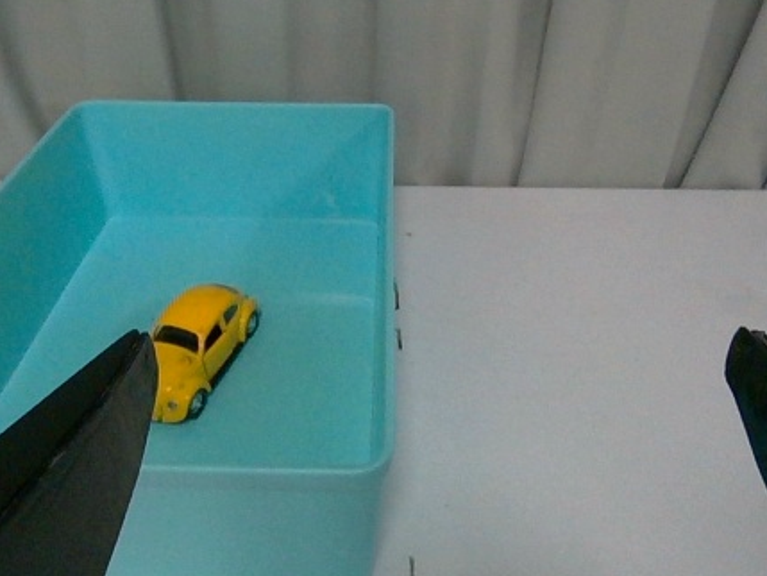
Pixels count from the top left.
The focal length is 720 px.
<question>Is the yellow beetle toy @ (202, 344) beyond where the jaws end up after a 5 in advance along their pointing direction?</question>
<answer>Yes.</answer>
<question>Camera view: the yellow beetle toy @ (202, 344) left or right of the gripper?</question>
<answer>Pretty sure it's left.</answer>
